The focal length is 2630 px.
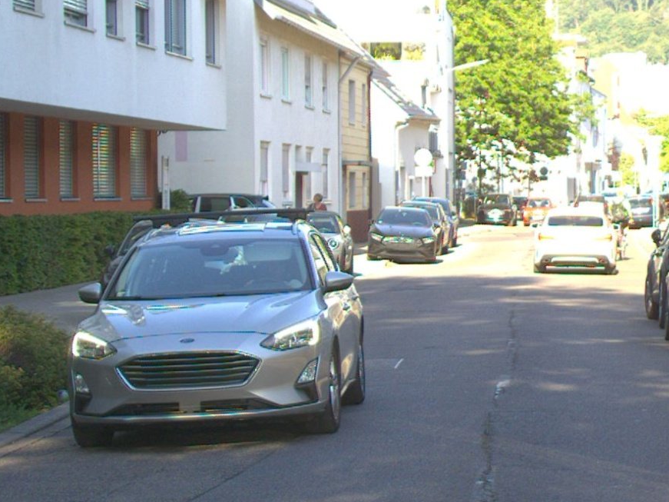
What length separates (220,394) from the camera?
1755 centimetres

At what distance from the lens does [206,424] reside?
17544mm

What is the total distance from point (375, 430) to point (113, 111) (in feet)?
96.1

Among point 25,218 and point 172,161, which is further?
point 172,161

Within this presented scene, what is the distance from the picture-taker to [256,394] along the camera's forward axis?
1745 centimetres

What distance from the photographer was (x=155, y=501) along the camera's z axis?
14.6 m

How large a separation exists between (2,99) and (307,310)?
23795mm

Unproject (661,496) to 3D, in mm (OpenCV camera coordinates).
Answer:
(1761, 1309, 14113)

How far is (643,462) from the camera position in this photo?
52.1 ft

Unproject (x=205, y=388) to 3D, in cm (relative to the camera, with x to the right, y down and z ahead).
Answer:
(-86, 91, 1755)

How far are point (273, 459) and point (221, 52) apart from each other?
40759mm

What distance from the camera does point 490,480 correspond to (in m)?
14.8

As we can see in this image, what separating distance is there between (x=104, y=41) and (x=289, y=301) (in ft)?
91.2

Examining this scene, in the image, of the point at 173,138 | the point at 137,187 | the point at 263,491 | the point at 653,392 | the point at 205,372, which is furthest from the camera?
the point at 173,138

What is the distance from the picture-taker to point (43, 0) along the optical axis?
4204 cm

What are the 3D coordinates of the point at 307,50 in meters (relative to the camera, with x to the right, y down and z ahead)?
(-0.73, -5.48, 72.42)

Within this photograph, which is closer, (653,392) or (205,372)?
(205,372)

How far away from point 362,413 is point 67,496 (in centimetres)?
334

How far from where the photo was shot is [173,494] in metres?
15.0

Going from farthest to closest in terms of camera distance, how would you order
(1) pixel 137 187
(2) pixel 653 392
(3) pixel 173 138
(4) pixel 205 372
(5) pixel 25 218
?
(3) pixel 173 138, (1) pixel 137 187, (5) pixel 25 218, (2) pixel 653 392, (4) pixel 205 372

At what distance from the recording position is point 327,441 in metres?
17.8

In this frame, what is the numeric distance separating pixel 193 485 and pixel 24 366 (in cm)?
537

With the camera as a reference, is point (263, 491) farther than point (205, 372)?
No
